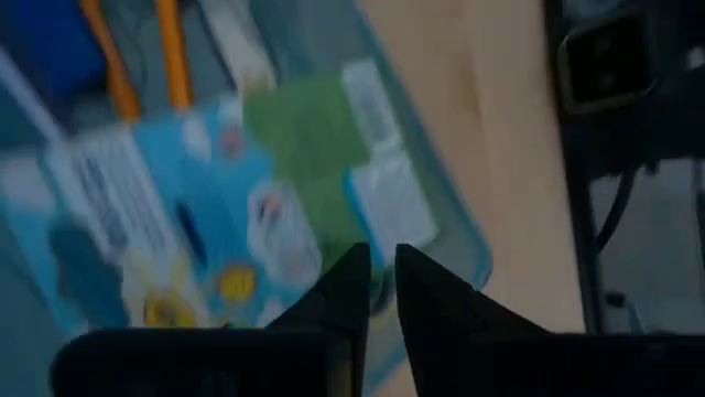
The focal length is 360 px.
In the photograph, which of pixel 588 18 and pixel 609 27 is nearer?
pixel 609 27

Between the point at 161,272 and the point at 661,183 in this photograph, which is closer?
the point at 161,272

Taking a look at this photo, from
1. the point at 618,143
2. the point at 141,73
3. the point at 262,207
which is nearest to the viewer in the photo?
the point at 262,207

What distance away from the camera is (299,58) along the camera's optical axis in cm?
15.7

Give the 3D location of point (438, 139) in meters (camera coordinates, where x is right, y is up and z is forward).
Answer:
(0.043, 0.032, 0.184)

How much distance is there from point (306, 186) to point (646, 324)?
263 mm

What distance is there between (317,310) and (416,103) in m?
0.140

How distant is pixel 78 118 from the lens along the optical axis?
127mm

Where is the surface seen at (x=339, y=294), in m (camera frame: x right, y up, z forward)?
(-0.003, -0.018, 0.071)

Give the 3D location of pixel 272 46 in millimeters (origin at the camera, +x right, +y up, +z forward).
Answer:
(-35, 67, 152)

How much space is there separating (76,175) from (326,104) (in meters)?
0.072

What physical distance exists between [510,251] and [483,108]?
0.082m

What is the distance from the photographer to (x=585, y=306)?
0.740 ft

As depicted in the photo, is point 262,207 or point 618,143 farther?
point 618,143

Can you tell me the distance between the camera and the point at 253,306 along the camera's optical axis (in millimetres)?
102

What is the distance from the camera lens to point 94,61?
0.127 meters

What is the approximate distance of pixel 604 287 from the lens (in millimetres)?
229

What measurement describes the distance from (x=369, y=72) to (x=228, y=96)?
0.198 ft

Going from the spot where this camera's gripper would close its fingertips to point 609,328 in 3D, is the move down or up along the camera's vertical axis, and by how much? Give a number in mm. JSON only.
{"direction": "down", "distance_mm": 64}

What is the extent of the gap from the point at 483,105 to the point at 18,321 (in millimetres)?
221

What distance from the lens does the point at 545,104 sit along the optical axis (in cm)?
21.1

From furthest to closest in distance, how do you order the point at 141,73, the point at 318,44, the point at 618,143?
the point at 618,143 > the point at 318,44 > the point at 141,73

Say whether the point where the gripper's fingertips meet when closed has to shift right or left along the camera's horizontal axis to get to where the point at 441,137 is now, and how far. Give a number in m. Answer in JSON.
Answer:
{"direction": "right", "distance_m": 0.035}

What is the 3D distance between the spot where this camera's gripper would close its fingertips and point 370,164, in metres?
0.035

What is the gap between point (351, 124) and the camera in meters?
0.121

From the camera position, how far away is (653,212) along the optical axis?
0.226 metres

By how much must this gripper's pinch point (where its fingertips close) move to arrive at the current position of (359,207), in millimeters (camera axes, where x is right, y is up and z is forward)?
(-9, 17, 10)
